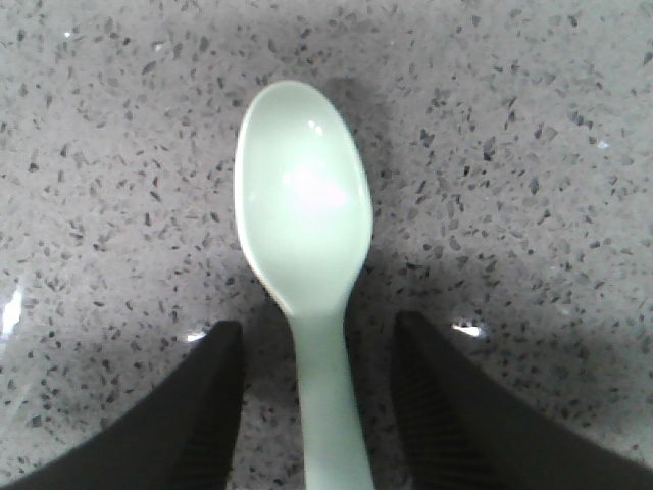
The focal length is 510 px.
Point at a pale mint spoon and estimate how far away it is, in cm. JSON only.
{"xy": [300, 183], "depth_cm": 12.2}
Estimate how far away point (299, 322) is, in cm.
12.2
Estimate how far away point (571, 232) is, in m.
0.129
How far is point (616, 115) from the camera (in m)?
0.130
